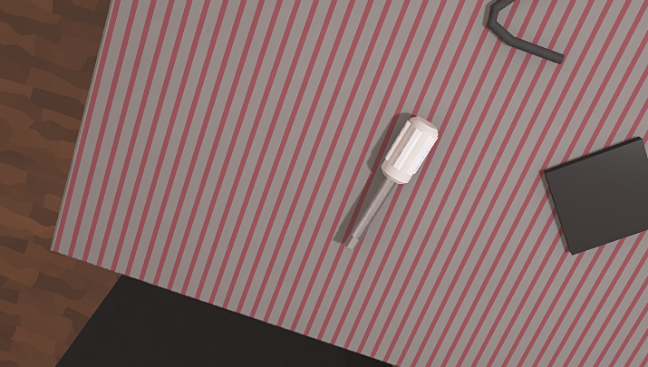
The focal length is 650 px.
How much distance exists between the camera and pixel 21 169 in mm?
1192

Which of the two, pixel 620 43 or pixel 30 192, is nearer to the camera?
pixel 620 43

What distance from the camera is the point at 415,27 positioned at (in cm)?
42.5

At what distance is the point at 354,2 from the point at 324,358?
58.0 centimetres

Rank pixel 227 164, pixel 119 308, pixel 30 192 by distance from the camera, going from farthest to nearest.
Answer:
pixel 30 192 → pixel 119 308 → pixel 227 164

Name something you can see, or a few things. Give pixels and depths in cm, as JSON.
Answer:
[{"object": "screwdriver", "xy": [397, 169], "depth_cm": 43.5}, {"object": "tile", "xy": [604, 196], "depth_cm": 45.1}]

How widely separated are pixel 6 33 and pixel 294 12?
0.867 metres

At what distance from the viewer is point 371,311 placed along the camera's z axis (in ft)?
1.636

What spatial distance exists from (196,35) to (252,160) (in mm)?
93

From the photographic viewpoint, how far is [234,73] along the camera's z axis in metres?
0.441

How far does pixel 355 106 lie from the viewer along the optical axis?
0.445m

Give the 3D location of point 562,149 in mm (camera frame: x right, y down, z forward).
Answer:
(165, -24, 448)

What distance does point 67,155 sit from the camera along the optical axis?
3.864 ft

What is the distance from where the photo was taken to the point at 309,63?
0.436 meters

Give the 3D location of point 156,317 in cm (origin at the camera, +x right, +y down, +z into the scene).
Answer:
(-21.3, 17.0, 83.4)

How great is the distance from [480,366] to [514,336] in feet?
0.120

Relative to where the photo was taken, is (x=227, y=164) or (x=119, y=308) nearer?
(x=227, y=164)

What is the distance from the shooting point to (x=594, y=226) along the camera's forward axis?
0.459 metres
